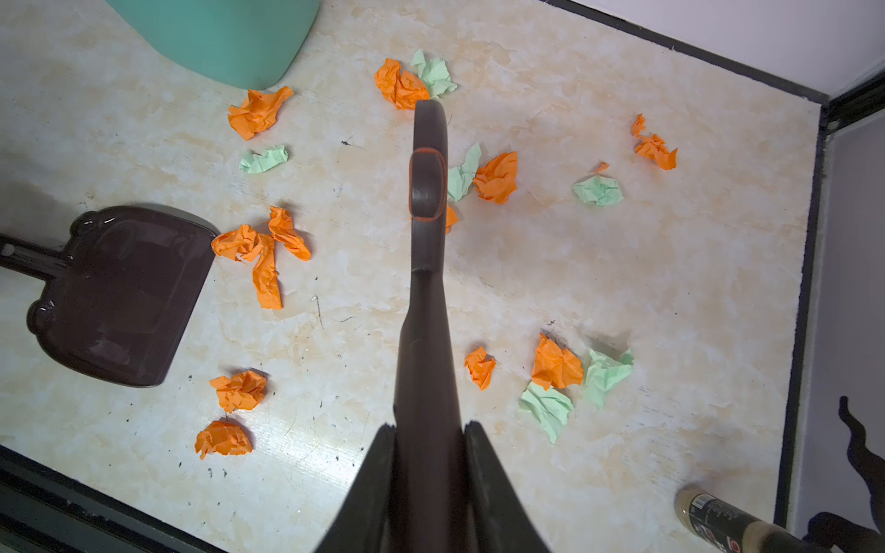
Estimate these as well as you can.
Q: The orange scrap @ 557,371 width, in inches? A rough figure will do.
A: Somewhere near 2 inches.
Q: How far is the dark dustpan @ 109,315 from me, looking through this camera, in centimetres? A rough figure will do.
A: Maybe 33 centimetres.
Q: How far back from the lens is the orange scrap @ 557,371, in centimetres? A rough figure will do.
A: Depth: 33 centimetres.
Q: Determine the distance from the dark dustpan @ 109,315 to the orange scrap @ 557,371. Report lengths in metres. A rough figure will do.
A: My estimate is 0.48 metres.
